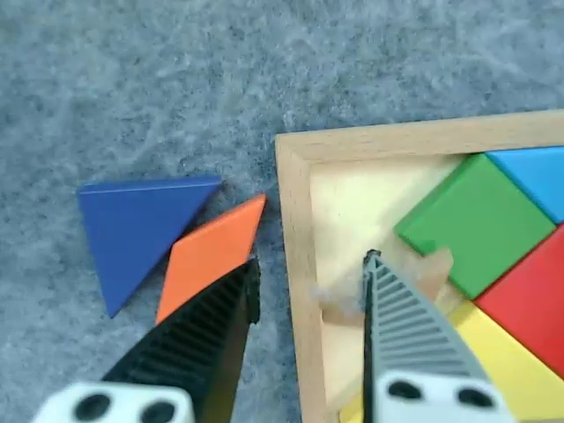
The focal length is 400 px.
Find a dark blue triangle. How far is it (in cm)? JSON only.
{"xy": [132, 221], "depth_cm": 12.8}
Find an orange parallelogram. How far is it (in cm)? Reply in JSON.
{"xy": [211, 256], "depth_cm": 13.1}
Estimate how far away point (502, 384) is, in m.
0.139
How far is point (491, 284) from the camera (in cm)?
13.1
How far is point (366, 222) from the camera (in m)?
0.132
